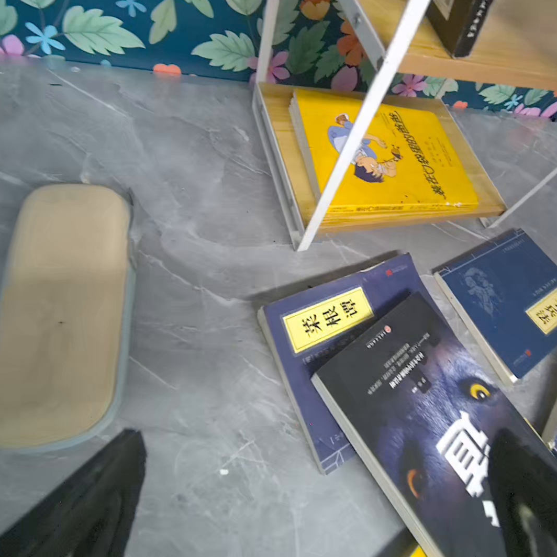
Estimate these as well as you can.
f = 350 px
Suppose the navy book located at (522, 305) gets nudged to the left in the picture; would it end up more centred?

yes

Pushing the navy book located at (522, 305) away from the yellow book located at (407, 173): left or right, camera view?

right

